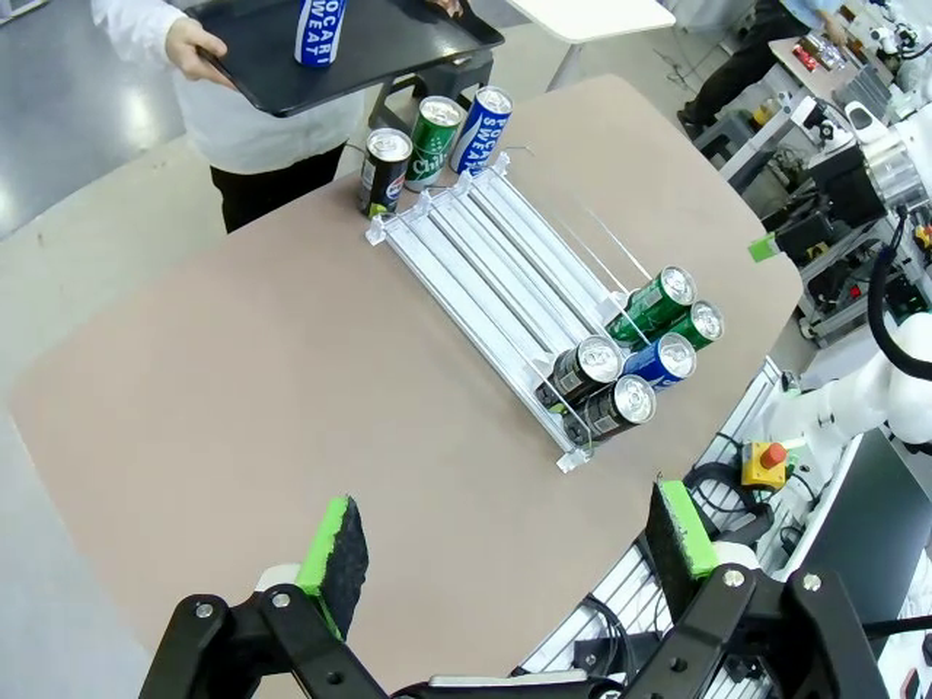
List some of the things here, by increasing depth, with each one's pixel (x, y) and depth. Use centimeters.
white table: [194, 433]; 49.8 cm
blue soda can: [319, 26]; 50.2 cm
black soda can: [631, 402]; 51.6 cm
black soda can: [594, 363]; 51.9 cm
blue soda can: [669, 358]; 53.0 cm
black soda can: [388, 152]; 56.3 cm
green soda can: [704, 324]; 56.5 cm
green soda can: [437, 124]; 57.4 cm
green soda can: [660, 303]; 57.8 cm
blue soda can: [491, 109]; 61.7 cm
black stool: [452, 79]; 155.4 cm
white table: [822, 83]; 155.7 cm
black stool: [733, 130]; 208.3 cm

